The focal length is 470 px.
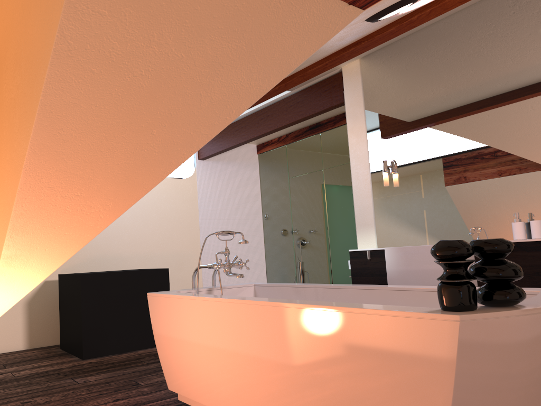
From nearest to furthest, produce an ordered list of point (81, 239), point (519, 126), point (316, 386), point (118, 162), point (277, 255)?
point (118, 162) → point (316, 386) → point (81, 239) → point (519, 126) → point (277, 255)

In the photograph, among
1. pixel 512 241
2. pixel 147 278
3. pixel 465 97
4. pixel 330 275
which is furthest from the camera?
pixel 330 275

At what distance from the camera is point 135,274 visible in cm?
457

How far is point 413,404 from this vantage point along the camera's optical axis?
140cm

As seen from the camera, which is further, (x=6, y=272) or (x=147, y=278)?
(x=147, y=278)

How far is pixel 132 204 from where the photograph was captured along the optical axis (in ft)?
5.86

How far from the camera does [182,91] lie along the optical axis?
4.63 ft

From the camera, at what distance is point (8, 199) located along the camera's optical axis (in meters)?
1.63

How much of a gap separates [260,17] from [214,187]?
529 cm

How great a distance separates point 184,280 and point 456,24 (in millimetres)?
4275

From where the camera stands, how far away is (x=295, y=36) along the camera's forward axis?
1.40 m

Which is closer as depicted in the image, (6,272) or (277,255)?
(6,272)

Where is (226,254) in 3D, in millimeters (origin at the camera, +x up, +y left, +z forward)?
(-202, 273, 2931)

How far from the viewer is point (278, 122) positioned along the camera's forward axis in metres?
5.04

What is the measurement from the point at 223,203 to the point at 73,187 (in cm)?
501

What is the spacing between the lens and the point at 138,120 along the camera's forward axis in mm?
1442

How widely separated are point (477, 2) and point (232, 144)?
3.18 metres

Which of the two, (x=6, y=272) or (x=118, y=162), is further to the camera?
(x=6, y=272)

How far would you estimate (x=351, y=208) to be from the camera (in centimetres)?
558

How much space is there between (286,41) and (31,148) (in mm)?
820

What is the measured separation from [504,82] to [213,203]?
417 cm

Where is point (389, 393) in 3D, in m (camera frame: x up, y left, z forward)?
(-0.54, -0.37, 1.47)

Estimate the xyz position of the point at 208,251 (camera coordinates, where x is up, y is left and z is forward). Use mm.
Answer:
(-410, 836, 6362)
